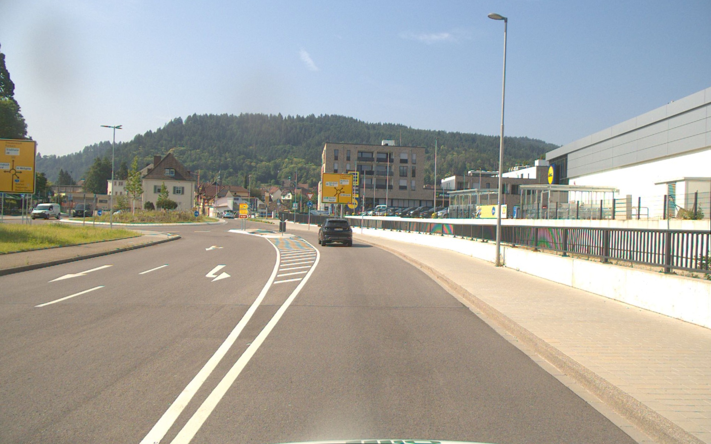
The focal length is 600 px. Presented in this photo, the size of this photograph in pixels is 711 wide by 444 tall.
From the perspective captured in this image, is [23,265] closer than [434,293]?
No

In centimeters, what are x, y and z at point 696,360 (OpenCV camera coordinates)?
(355, 144, 632)

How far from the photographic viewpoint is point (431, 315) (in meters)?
9.87

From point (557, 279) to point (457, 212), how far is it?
41668 millimetres

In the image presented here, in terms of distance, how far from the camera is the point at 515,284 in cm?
1389

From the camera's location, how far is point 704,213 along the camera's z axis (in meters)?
24.7

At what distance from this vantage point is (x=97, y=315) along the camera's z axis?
945cm

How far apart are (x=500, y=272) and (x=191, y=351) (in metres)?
12.1

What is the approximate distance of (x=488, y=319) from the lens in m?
9.60

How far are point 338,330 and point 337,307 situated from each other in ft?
6.89

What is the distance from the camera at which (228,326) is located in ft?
28.1

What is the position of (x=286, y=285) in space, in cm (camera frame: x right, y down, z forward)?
(-175, 150, 1393)

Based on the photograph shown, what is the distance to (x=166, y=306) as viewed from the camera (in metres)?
10.4

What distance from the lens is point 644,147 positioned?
129 ft

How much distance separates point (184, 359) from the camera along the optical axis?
21.3ft

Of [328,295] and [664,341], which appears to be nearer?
[664,341]

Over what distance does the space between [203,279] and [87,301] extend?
4175 mm

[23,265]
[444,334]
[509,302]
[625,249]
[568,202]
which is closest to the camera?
[444,334]

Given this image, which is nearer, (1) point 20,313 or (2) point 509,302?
(1) point 20,313

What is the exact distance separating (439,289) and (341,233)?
2192 centimetres

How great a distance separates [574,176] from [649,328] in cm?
4801

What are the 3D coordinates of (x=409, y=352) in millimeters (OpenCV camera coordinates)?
(562, 1515, 7061)

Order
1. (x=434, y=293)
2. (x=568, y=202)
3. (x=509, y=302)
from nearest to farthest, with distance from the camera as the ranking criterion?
(x=509, y=302)
(x=434, y=293)
(x=568, y=202)
